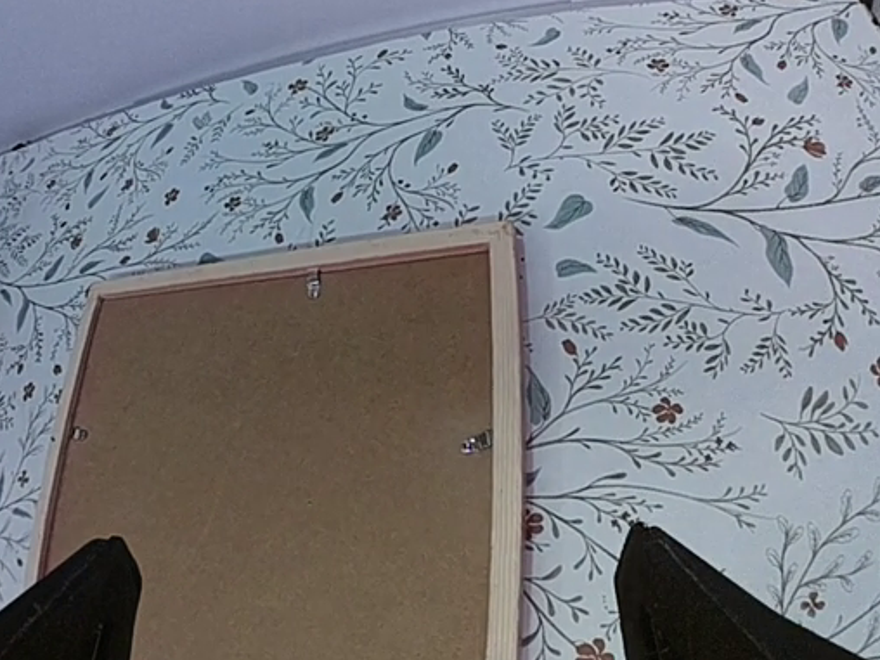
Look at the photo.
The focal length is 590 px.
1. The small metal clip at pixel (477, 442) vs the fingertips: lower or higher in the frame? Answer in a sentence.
The small metal clip at pixel (477, 442) is higher in the frame.
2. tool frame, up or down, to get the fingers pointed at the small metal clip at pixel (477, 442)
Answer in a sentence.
To aim directly at the small metal clip at pixel (477, 442), the end effector must shift, in its own frame, down.
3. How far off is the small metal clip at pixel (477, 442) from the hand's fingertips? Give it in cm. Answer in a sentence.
The distance from the fingertips to the small metal clip at pixel (477, 442) is 20.2 cm.
